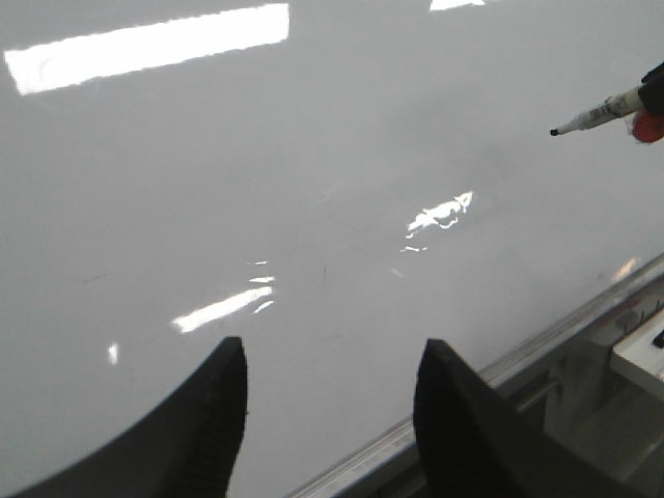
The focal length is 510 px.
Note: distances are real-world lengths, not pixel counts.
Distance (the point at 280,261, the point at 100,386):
143 mm
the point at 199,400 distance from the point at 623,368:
700 mm
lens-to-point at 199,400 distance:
83 mm
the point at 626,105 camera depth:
342 mm
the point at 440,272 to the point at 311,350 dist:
138 mm
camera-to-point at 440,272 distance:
445 mm
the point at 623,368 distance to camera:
648 mm
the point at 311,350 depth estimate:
379 mm
